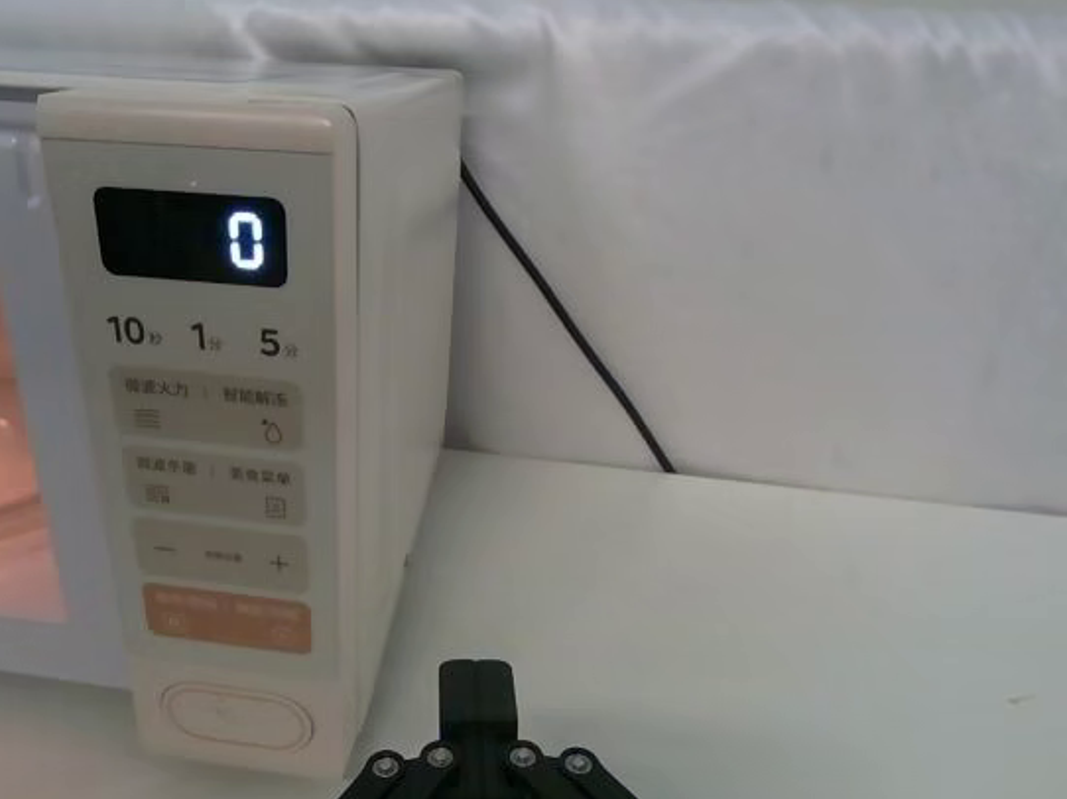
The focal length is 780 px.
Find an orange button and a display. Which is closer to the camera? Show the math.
Orange button: pixel (229, 620), depth ≈ 26.5 cm
Display: pixel (191, 239), depth ≈ 20.7 cm
Depths: 20.7 < 26.5
Closer: display
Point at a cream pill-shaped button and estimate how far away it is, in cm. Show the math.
Location: (233, 711)
Edges: (159, 702), (312, 732)
Size in the image = √((312 − 159)² + (732 − 702)²) = 156 px
True size ≈ 5.8 cm
Depth = focal length × true size / size in the image = 780 × 5.8 / 156 = 29.0 cm
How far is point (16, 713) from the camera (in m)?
0.335
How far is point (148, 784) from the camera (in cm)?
30.9
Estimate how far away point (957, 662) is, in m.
0.395
